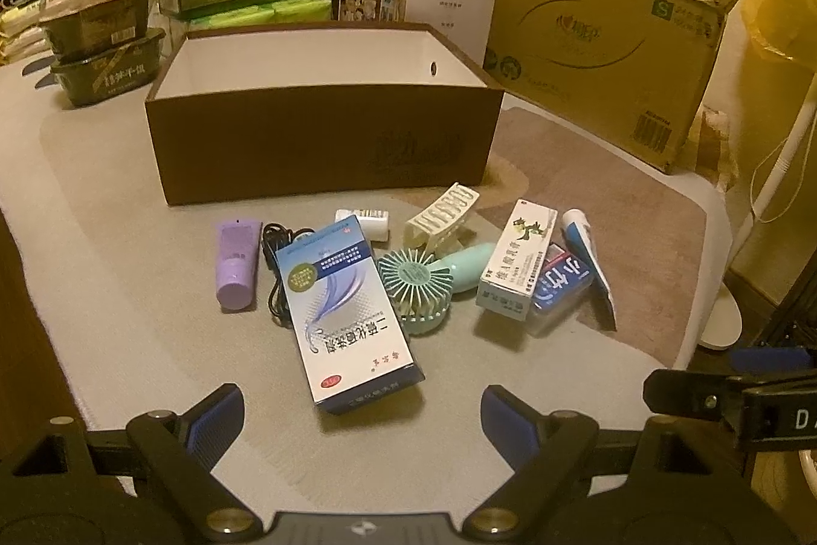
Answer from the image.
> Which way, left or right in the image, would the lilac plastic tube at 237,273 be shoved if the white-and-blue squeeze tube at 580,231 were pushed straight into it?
Left
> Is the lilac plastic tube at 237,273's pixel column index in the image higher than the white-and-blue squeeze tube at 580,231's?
No
